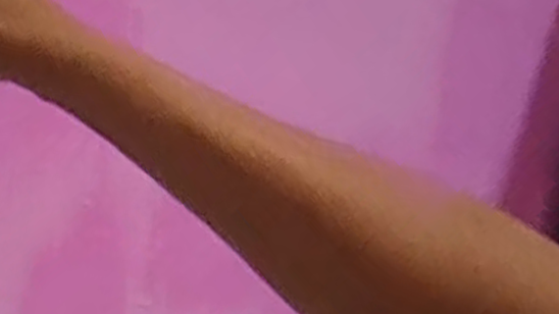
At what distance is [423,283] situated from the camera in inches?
10.76

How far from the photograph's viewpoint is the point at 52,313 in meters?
0.52

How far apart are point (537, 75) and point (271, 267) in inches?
21.36

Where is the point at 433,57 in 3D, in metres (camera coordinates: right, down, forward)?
(0.163, -0.108, 0.867)

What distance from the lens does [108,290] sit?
54.5 centimetres

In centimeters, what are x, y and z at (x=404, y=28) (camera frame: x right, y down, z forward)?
(13.6, -14.4, 88.5)

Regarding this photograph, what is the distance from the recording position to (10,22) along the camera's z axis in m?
0.27

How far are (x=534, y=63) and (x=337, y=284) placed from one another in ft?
1.79

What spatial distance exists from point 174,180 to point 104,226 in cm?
24.1

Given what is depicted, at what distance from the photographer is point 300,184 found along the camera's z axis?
0.899 feet

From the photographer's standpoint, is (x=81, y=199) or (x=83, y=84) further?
(x=81, y=199)

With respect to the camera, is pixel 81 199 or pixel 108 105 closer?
pixel 108 105

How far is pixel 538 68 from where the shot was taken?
764 millimetres

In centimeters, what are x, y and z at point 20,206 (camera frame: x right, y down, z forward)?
(-16.2, 3.2, 47.7)

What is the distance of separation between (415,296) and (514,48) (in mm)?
568

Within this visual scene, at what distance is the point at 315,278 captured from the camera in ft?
0.96

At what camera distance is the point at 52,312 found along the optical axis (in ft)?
1.72

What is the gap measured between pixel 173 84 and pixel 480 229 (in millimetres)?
115

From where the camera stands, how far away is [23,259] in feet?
1.62

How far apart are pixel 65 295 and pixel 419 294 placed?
1.045 ft

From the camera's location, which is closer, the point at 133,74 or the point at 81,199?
the point at 133,74
